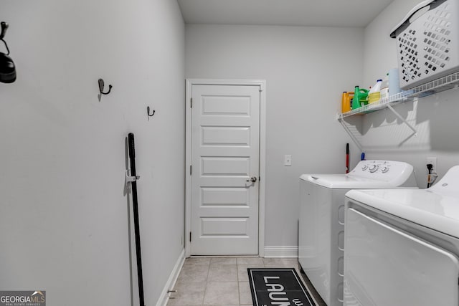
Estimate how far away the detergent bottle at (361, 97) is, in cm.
230.3
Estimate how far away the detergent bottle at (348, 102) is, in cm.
247.3
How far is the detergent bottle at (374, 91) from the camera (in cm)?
208.8
